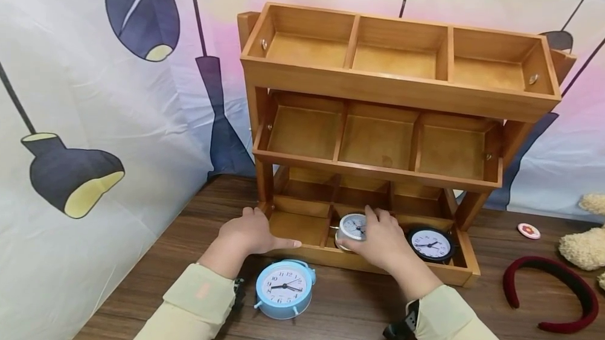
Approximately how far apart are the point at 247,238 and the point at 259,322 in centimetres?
14.9

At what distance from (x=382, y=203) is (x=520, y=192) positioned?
0.32 m

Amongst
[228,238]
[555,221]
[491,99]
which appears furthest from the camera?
[555,221]

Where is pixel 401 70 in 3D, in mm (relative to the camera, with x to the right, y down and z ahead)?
(144, -162, 408)

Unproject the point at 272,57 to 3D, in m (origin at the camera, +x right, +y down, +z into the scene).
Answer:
(-0.043, -0.183, 0.433)

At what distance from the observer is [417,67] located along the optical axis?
1.346 ft

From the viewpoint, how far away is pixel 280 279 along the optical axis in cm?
45.9

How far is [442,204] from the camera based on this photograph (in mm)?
630

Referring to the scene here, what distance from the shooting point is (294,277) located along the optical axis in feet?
1.52

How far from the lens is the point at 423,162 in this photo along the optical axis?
48.1cm

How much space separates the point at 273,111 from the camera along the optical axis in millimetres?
514

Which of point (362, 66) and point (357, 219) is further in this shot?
point (357, 219)

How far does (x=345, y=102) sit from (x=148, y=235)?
438mm

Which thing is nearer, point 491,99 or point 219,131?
point 491,99

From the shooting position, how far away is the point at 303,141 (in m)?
0.52

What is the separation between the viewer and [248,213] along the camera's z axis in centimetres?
50.8

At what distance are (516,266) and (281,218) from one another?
47.4 centimetres

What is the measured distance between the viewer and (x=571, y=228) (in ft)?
1.96

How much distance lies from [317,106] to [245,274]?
348mm

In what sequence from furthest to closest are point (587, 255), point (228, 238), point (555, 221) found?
point (555, 221) → point (587, 255) → point (228, 238)

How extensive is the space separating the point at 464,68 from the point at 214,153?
0.53 m

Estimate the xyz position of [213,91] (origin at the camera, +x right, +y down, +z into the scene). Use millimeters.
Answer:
(-161, -159, 556)
